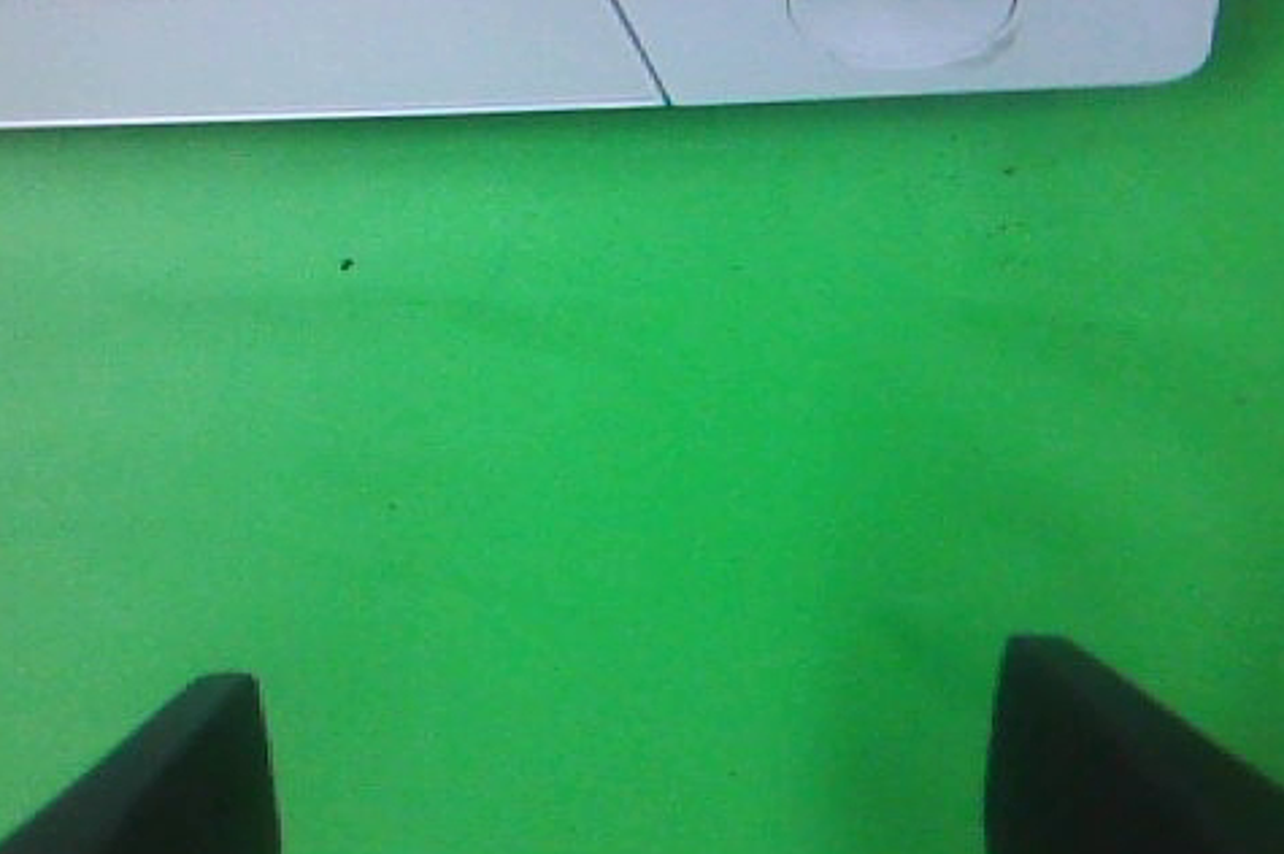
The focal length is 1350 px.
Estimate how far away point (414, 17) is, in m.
0.209
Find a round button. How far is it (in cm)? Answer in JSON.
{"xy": [901, 6], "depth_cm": 18.6}
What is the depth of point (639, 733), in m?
0.222
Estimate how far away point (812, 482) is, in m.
0.226
